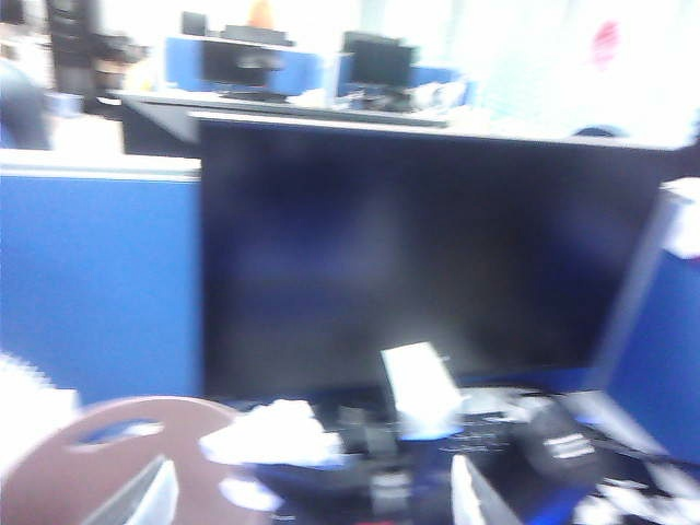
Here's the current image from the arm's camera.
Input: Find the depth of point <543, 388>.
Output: 98.5 cm.
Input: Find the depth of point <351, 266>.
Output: 60.7 cm.
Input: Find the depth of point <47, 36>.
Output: 332.6 cm.
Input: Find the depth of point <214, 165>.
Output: 51.2 cm.
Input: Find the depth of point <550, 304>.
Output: 73.0 cm.
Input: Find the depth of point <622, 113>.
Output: 274.0 cm.
